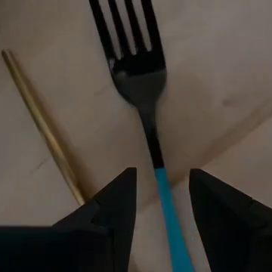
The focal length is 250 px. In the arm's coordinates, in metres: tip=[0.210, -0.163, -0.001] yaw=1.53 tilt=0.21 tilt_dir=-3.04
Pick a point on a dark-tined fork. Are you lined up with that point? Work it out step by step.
Dark-tined fork: at (141, 75)
Where the gripper would land: (164, 174)
Offset right in the picture ≈ -0.011 m
Offset up in the picture ≈ 0.048 m
Picture right, in the arm's axes = (cos(yaw), sin(yaw)) = (cos(1.53), sin(1.53)) = (0.041, 0.999)
Picture up, in the arm's axes = (-sin(yaw), cos(yaw)) = (-0.999, 0.041)
Move = offset right × picture right + offset up × picture up = -0.011 × (0.041, 0.999) + 0.048 × (-0.999, 0.041) = (-0.048, -0.009) m
New position = tip + move = (0.210, -0.163) + (-0.048, -0.009) = (0.162, -0.172) m
Distance to move = √((-0.048)² + (-0.009)²) = 0.049 m
Lined up (within 0.02 m)? 0.049 ≥ 0.02, so no
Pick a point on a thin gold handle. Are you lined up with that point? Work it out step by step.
Thin gold handle: at (44, 128)
Where the gripper would land: (164, 174)
Offset right in the picture ≈ -0.060 m
Offset up in the picture ≈ 0.023 m
Picture right, in the arm's axes = (cos(yaw), sin(yaw)) = (cos(1.53), sin(1.53)) = (0.041, 0.999)
Picture up, in the arm's axes = (-sin(yaw), cos(yaw)) = (-0.999, 0.041)
Move = offset right × picture right + offset up × picture up = -0.060 × (0.041, 0.999) + 0.023 × (-0.999, 0.041) = (-0.025, -0.059) m
New position = tip + move = (0.210, -0.163) + (-0.025, -0.059) = (0.185, -0.222) m
Distance to move = √((-0.025)² + (-0.059)²) = 0.064 m
Lined up (within 0.02 m)? 0.064 ≥ 0.02, so no
